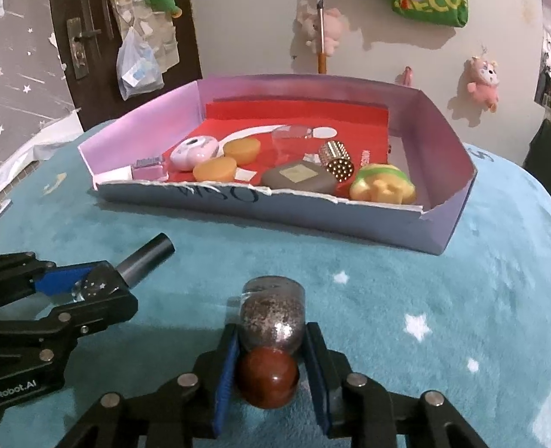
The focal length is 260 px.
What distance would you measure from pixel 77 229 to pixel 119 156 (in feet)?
0.294

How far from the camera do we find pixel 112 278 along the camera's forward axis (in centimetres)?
13.4

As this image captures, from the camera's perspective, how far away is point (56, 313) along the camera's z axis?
90mm

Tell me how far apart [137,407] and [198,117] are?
387mm

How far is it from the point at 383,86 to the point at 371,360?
0.997 ft

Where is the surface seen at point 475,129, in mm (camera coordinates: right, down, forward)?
(971, -508, 960)

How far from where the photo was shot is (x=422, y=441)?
0.146ft

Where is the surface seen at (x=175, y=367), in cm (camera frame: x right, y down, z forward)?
(-5.1, 7.1, 11.1)

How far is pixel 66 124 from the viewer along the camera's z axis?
595 millimetres

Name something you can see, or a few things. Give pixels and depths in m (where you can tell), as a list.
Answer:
- teal tablecloth (420, 275): 0.144 m
- glitter-filled bottle (273, 316): 0.099 m
- round reddish-brown cap (267, 379): 0.084 m
- dark door (98, 39)

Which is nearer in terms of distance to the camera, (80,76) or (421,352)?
(421,352)

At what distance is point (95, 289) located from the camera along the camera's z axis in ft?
0.421

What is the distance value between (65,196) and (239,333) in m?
0.326

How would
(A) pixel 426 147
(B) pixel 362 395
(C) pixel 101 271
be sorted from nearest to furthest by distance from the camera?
(B) pixel 362 395
(C) pixel 101 271
(A) pixel 426 147

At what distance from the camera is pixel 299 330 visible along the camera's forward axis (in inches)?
4.03

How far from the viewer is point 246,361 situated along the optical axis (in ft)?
0.299

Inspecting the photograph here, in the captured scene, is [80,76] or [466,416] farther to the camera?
[80,76]

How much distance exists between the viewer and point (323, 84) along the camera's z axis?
30.1 centimetres
